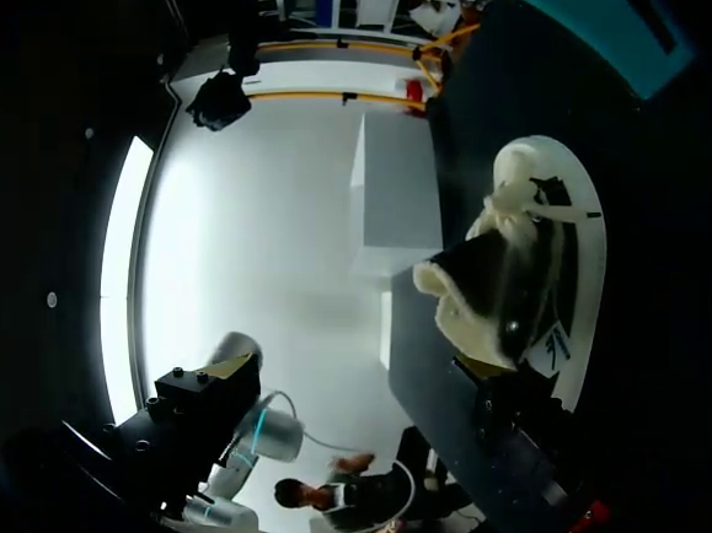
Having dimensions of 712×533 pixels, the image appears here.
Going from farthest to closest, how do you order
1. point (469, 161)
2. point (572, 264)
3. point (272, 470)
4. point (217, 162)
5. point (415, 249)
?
point (217, 162) → point (272, 470) → point (415, 249) → point (469, 161) → point (572, 264)

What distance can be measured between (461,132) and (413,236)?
19.6 centimetres

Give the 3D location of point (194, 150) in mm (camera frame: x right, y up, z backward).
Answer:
(-1367, 991, -1739)

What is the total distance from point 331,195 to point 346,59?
1251 mm

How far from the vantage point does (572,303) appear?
0.407 feet

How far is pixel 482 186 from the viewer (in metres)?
0.302

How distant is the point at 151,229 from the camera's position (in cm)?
162.9

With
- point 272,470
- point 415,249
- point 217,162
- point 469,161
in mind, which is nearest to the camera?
point 469,161

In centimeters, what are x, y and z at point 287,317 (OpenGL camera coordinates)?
(-43.8, -32.3, -159.0)

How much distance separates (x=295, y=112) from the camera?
1.824 metres

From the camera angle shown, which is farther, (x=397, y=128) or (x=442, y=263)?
(x=397, y=128)

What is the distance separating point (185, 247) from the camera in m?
1.612

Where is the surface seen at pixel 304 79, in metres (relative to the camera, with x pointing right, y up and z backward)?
(-0.453, 1.649, -1.819)

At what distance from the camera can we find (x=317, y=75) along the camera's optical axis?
1.782 meters

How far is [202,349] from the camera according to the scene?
151.0 centimetres

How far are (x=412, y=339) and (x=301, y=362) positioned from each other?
1177 millimetres

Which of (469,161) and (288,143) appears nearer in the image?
(469,161)

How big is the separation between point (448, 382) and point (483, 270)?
308 millimetres

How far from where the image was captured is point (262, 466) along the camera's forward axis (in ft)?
4.503

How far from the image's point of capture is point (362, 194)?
0.809 meters

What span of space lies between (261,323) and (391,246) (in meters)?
1.385

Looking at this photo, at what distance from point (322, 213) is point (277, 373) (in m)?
1.105

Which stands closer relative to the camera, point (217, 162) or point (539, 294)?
point (539, 294)
